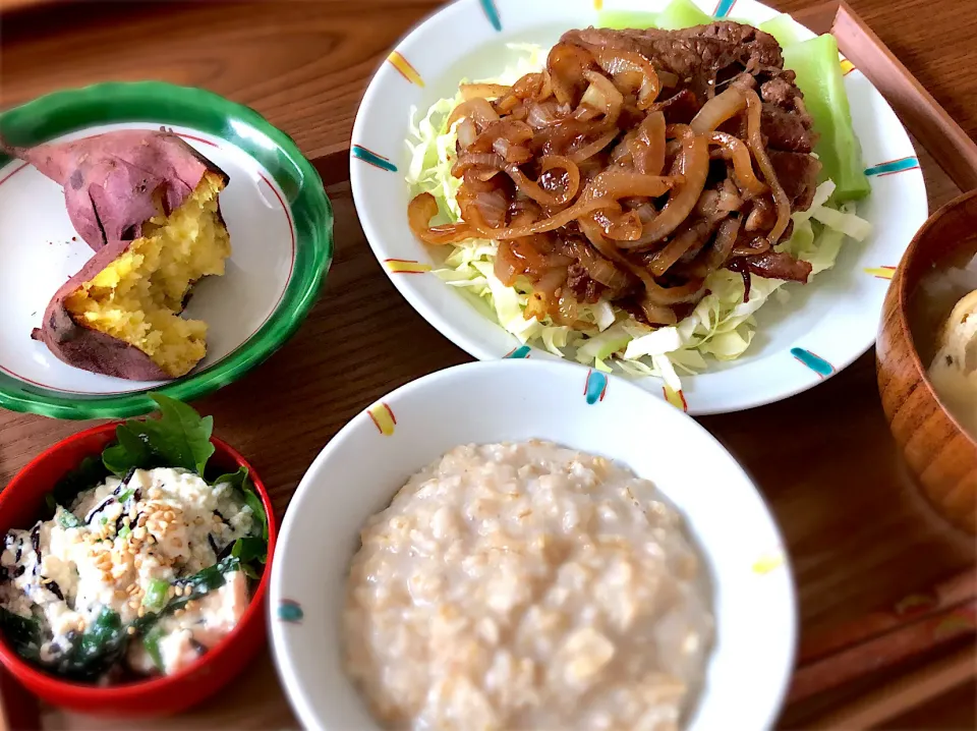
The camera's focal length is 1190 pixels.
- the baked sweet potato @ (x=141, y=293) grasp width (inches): 1.9
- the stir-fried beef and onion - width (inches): 4.1
